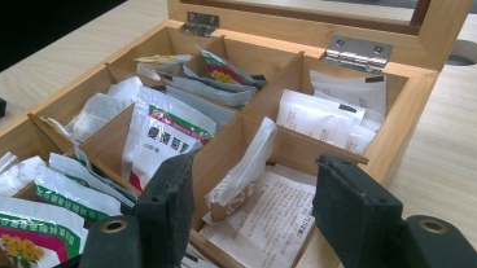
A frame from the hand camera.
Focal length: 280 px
Would denying that the shiny hinge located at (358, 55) is to the right of the white packet located at (232, 190) be a mistake?
A: yes B: no
A
If the white packet located at (232, 190) were in the middle of the frame, which direction, left or right, would the camera turn to put the shiny hinge there instead?
A: left B: right
B
Suppose the photo is turned upside down. Does the shiny hinge end up nearer the top than the white packet located at (232, 190)?
A: no B: yes
A
